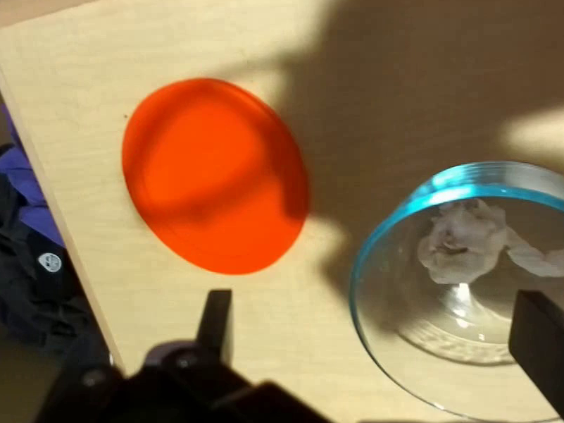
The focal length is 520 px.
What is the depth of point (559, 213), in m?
0.30
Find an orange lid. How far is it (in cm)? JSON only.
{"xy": [215, 174], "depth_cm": 38.7}
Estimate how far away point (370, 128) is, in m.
0.33
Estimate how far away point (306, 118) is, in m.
0.34
